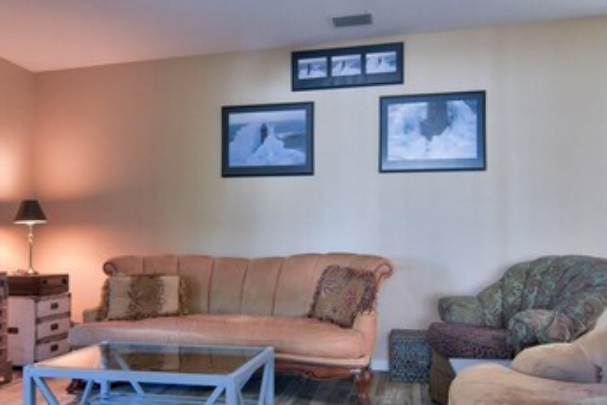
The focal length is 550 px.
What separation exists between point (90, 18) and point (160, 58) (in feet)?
3.25

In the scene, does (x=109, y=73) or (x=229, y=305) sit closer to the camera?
(x=229, y=305)

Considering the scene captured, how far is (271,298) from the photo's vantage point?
162 inches

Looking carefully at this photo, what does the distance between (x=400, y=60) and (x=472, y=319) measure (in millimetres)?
2054

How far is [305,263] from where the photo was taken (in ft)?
13.7

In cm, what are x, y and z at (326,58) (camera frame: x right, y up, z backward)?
(17, 116, -457)

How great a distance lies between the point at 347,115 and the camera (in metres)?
4.52

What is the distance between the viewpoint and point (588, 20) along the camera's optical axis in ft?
13.9

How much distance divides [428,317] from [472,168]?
1192 millimetres

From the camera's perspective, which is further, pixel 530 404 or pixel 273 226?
pixel 273 226

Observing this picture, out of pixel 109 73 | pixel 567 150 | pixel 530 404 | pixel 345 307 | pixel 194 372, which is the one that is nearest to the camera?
pixel 530 404

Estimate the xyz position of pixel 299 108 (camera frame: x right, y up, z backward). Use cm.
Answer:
(-4, 77, -459)

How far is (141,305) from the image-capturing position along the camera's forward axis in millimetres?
3838

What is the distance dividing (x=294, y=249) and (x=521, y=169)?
1.83 metres

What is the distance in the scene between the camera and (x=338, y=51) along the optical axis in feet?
15.0

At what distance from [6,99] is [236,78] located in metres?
2.03

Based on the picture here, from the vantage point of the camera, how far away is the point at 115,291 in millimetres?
3858

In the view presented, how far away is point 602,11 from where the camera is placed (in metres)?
4.14

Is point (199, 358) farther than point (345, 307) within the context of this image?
No

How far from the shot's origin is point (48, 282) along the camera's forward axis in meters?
4.23

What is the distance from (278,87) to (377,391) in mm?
2535

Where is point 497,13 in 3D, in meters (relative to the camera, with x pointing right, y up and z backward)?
(1.36, 1.33, -4.10)

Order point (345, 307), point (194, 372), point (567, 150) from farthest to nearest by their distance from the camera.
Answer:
point (567, 150), point (345, 307), point (194, 372)
